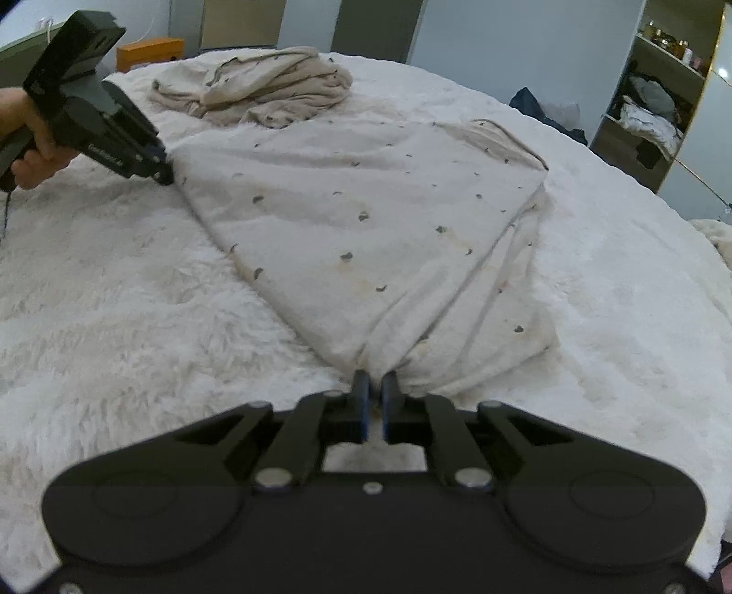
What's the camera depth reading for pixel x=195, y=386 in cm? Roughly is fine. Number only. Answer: 15
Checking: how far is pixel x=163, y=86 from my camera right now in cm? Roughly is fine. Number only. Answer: 35
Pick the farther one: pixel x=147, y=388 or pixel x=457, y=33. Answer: pixel x=457, y=33
